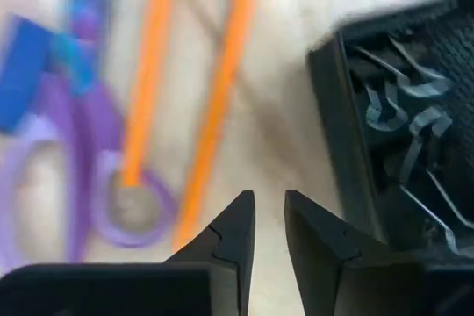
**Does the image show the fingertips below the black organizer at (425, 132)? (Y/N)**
Y

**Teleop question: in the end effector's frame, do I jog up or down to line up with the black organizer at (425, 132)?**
up

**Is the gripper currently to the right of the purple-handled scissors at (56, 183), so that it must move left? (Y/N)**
Y

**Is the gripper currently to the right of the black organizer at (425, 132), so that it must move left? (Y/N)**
N

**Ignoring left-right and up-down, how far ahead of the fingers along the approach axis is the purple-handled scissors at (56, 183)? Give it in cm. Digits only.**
2.3

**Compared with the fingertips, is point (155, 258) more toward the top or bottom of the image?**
bottom

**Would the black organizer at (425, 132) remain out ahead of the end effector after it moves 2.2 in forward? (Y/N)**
N

